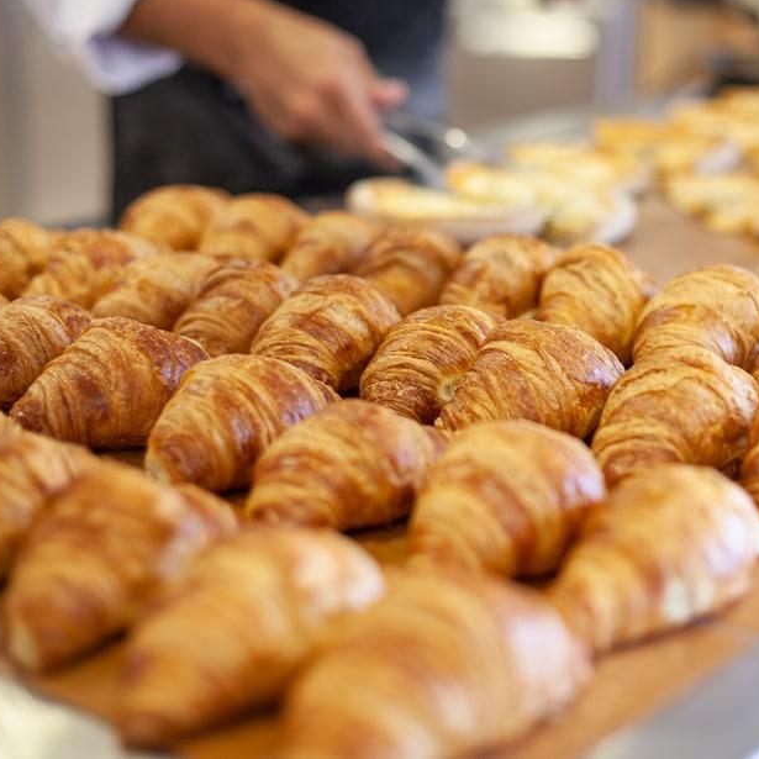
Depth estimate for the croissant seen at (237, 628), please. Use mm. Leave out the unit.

750

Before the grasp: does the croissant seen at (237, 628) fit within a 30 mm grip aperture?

no

